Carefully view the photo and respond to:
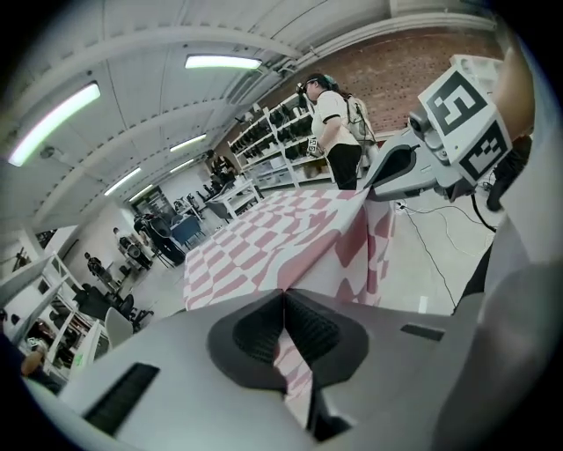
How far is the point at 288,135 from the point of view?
257.1 cm

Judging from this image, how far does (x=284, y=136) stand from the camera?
263.6cm

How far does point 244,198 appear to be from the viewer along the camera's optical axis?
2.007 meters

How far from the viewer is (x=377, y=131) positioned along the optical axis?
195.0 centimetres

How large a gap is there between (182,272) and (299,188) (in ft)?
10.418

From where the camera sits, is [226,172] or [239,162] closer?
[226,172]

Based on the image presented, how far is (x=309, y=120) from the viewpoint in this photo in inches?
83.35

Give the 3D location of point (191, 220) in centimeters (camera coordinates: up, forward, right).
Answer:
(7.5, 279.6, -213.7)

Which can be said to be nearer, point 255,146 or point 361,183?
point 361,183

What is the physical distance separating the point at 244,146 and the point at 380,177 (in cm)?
428.3

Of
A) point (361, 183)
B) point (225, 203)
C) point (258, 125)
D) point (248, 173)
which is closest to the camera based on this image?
point (225, 203)

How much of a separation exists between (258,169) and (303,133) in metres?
1.878

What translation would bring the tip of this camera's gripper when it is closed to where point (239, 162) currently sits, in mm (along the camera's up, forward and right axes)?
(2203, 4166, -1458)

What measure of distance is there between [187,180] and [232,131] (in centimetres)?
267.7

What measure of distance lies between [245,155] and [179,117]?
2.129 meters

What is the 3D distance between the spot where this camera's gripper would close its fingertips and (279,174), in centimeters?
365.0

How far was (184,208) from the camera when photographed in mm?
4055

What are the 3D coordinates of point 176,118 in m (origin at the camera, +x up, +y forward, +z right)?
(2.453, 2.089, -2.435)

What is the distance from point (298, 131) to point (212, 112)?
8.538 feet

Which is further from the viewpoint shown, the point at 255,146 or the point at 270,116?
the point at 255,146

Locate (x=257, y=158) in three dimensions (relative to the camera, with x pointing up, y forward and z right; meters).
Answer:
(1.922, 3.597, -0.696)

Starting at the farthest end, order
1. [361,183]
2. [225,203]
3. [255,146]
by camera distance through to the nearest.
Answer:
[255,146] > [361,183] > [225,203]

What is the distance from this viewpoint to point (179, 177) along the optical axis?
4.481 metres

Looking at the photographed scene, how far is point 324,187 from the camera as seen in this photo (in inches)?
104.43

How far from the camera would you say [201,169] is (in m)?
4.964

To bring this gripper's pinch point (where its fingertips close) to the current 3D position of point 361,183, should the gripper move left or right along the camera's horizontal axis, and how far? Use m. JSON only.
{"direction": "right", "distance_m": 1.470}
